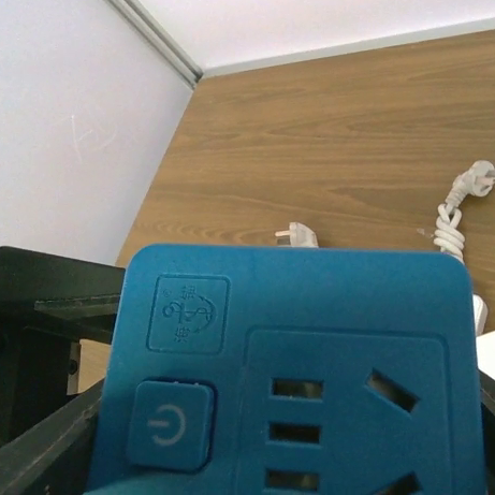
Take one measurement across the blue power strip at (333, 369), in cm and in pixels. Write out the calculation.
Real span ≈ 6.1 cm
Edge pixels: (107, 369), (477, 369)
Span in pixels = 477 - 107 = 370 px
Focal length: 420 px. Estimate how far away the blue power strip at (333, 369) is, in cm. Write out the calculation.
Depth = focal length × real span / span in pixels = 420 × 6.1 / 370 = 6.9 cm
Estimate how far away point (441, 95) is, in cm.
47.3
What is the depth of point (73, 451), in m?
0.07
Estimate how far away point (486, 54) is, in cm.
46.5
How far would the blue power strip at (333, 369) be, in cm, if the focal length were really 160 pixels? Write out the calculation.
Depth = focal length × real span / span in pixels = 160 × 6.1 / 370 = 2.6 cm
